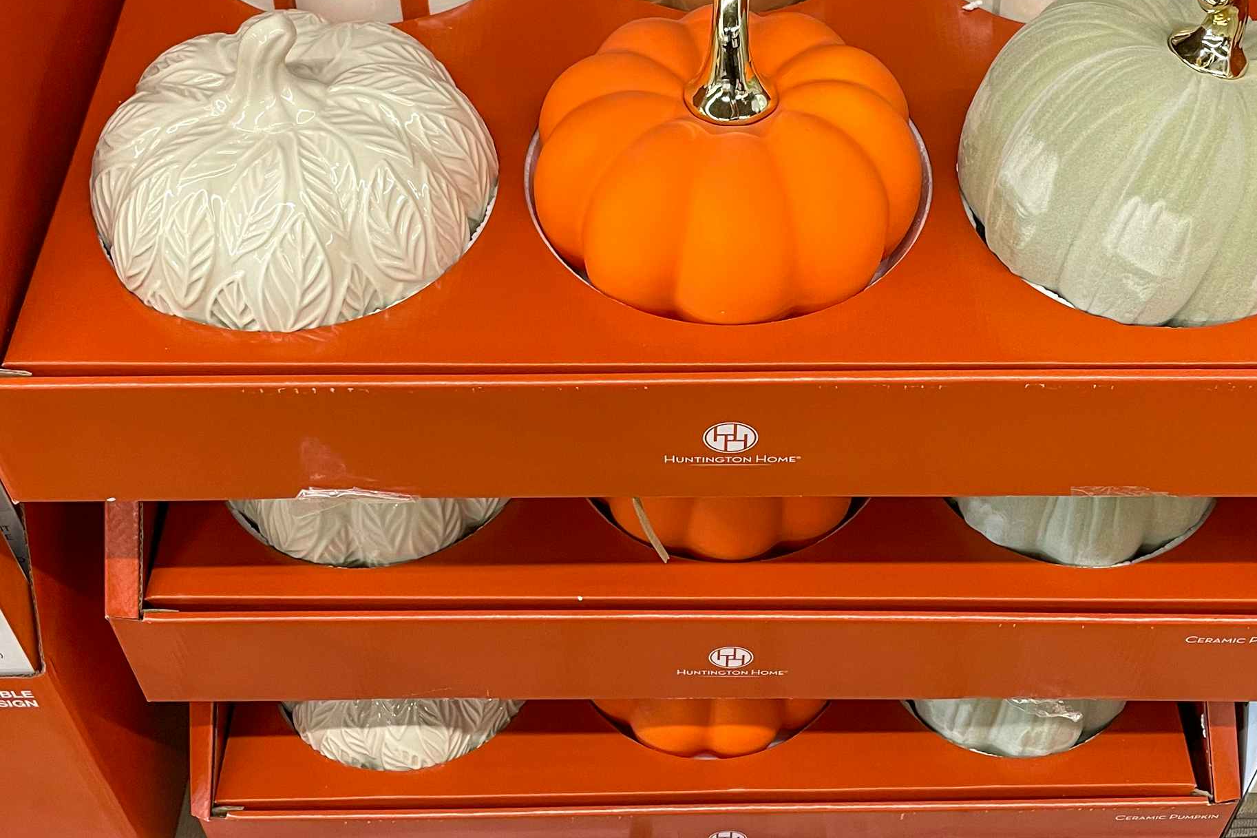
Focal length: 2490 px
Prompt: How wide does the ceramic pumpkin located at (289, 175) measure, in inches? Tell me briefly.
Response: 6.7 in or so.

